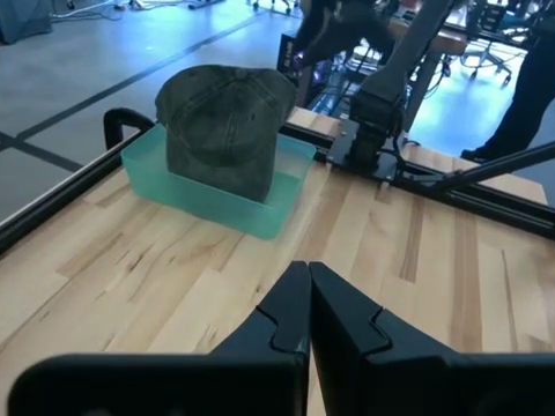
Q: depth check: the point at 146,36 vs the point at 10,28, which is farther
A: the point at 146,36
Q: depth check: the point at 304,61 vs the point at 126,369, which is farther
A: the point at 304,61
Q: depth check: the point at 108,53 vs the point at 545,172, which is farther
A: the point at 108,53
Q: Say the depth of the point at 135,75. Report lengths in meters.
A: roughly 2.79m
Q: Distance between the point at 10,28 and the point at 146,36 please
Report lengths in meters.
A: roughly 1.03m
Q: What distance is there between the point at 126,369 and the point at 135,75, in meters?
A: roughly 3.11m
